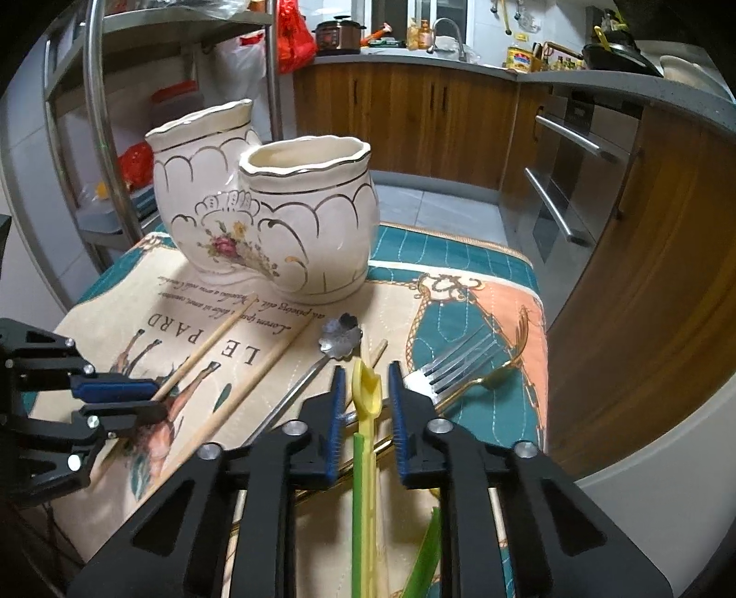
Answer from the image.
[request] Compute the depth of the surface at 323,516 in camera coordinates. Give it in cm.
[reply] Along the camera's viewing axis, the surface at 323,516 is 10.1 centimetres out.
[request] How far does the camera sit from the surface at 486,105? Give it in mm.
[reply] Measured from the camera, the surface at 486,105 is 1063 millimetres away.
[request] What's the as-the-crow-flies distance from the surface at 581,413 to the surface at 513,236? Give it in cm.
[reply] As the crow flies, the surface at 581,413 to the surface at 513,236 is 87.9 centimetres.
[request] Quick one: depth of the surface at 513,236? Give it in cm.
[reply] The surface at 513,236 sits 107.7 centimetres from the camera.
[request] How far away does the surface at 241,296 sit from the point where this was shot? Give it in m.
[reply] The z-distance from the camera to the surface at 241,296 is 0.199 metres.
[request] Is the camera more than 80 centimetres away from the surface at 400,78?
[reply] yes
